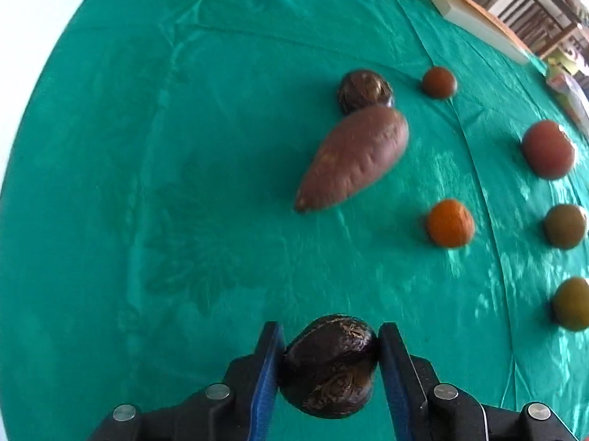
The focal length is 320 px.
Prompt: In a left-right flipped copy of this picture, which side would the sweet potato be on relative to the red apple, right or left?
Response: Right

Prompt: If a card slides sideways across the lens and the red apple is still visible after the small brown fruit at <439, 81> is hidden, which side did the card come from, right or left?
Response: Left

Prompt: Suppose the dark brown wrinkled fruit at <330, 373> and the small brown fruit at <439, 81> swapped spots. In the image, which side of the dark brown wrinkled fruit at <330, 373> would the small brown fruit at <439, 81> then be on: left or right?
Response: Left

Prompt: Trimming the image upward from its lower edge, which of the dark brown wrinkled fruit at <330, 373> or the small brown fruit at <439, 81> is the last to be trimmed off?
Response: The small brown fruit

Prompt: If a photographer sorted just the red apple and the sweet potato into near and far layers, would the red apple go in the foreground or the background?
Response: The background

Prompt: Would the red apple lead if the red apple and the dark brown wrinkled fruit at <330, 373> got reeled in toward the camera together?
Response: No

